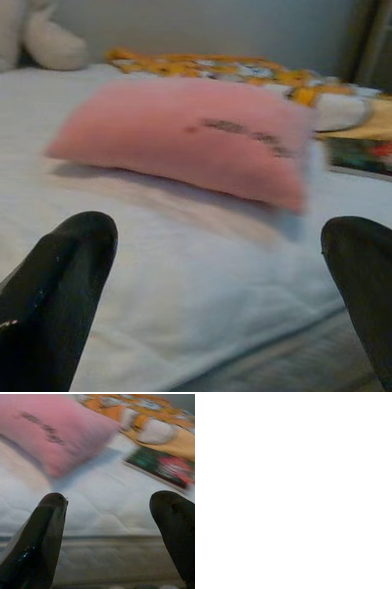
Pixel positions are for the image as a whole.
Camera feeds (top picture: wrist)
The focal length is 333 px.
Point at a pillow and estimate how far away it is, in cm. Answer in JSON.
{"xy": [183, 134], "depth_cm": 43.2}
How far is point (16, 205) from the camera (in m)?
0.43
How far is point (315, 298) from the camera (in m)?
0.40
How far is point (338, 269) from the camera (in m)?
0.10
